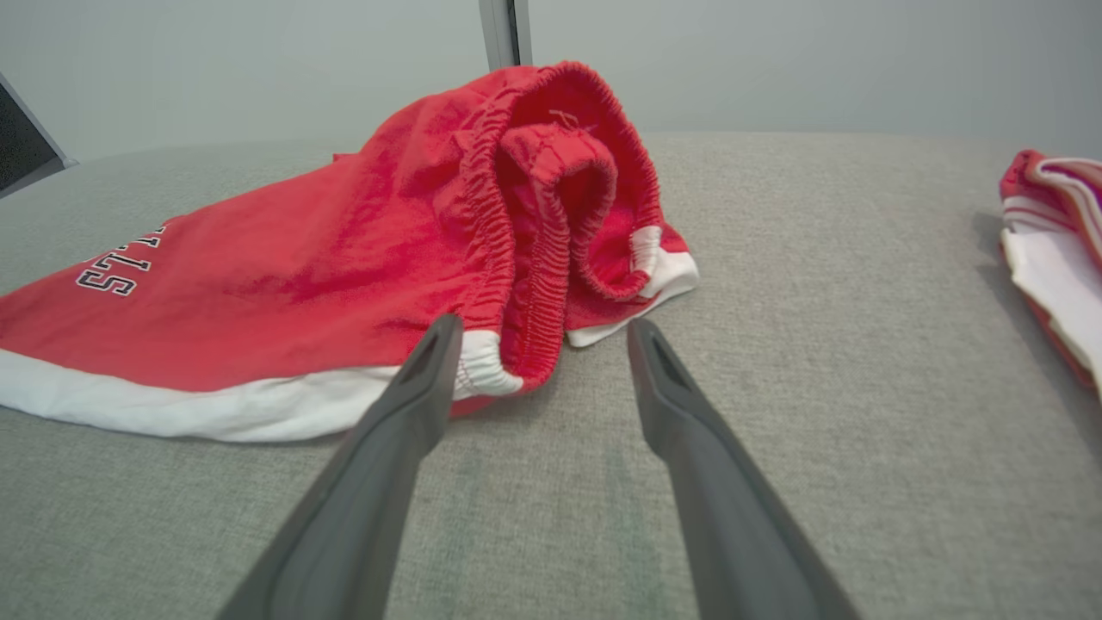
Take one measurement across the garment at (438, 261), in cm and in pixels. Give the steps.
Physical size ~ 24.8 cm
Opposite edges: (93, 425), (650, 162)
Apparent size = sqrt((650 - 93)**2 + (425 - 162)**2) = 616 px
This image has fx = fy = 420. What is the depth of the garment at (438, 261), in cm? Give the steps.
Depth = focal length * physical size / apparent size = 420 * 24.8 / 616 = 16.9 cm
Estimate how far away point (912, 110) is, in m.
0.535
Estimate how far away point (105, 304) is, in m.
0.191
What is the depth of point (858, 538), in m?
0.117
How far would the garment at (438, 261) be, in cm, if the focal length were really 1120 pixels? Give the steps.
Depth = focal length * physical size / apparent size = 1120 * 24.8 / 616 = 45.1 cm
